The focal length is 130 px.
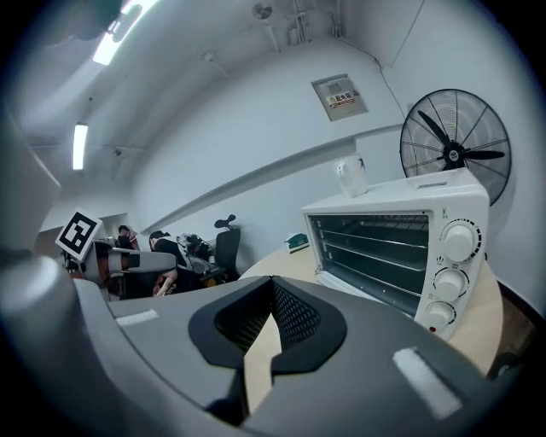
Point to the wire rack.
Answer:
[375,243]

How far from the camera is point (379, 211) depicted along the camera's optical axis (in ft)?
0.554

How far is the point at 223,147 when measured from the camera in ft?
4.564

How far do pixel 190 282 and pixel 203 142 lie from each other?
5.404ft

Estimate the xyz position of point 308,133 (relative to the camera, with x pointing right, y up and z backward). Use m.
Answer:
(0.330, 0.795, -1.120)

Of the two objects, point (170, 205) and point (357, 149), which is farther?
point (170, 205)

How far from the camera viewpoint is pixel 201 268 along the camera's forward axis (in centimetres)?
96.2

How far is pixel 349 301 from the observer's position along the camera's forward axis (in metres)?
0.062

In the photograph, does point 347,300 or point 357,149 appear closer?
point 347,300

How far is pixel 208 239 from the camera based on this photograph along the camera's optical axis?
6.221ft

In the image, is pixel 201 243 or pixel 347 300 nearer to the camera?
pixel 347 300

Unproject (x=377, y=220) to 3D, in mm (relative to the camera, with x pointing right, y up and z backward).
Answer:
(187, -10, -199)

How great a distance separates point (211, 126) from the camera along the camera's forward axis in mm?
1389

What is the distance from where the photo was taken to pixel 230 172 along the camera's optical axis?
4.674 ft

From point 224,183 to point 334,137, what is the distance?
50.70 inches

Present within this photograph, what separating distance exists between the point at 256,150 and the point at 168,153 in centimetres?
167.9

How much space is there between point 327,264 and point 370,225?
0.249 metres

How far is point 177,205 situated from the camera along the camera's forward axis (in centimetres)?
181.6
